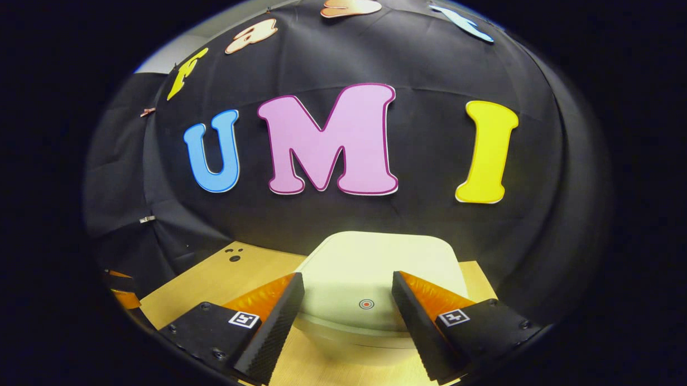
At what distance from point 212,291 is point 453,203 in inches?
30.72

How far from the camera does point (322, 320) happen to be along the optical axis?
4.79 inches

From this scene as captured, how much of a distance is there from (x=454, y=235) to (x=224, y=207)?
795mm

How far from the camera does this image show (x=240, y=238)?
685 mm

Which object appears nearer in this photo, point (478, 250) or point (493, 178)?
point (493, 178)

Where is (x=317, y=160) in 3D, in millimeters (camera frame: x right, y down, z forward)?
(-62, -88, 416)

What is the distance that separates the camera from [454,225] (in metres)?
0.412

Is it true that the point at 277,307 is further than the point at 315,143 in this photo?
No

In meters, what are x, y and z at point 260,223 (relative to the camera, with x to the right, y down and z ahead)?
(-0.296, 0.120, 0.585)

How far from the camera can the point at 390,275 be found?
0.180m

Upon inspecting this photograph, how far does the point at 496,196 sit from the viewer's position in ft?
1.113

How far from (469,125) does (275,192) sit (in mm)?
535

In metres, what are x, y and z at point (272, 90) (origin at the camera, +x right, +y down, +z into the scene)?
(-0.188, -0.310, 0.374)

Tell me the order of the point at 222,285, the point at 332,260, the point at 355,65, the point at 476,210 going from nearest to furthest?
1. the point at 332,260
2. the point at 355,65
3. the point at 476,210
4. the point at 222,285

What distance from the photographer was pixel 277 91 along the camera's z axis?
373 mm

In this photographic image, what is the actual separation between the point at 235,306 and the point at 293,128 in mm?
417

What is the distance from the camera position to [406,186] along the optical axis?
398mm

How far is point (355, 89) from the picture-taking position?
0.332 meters

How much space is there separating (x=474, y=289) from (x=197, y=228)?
1186 mm

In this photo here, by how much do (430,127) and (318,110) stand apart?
250 mm

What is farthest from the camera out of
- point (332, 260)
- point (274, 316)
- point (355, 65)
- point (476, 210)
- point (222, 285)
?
point (222, 285)

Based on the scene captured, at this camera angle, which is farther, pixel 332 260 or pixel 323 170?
pixel 323 170

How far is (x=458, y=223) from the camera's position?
0.406 m
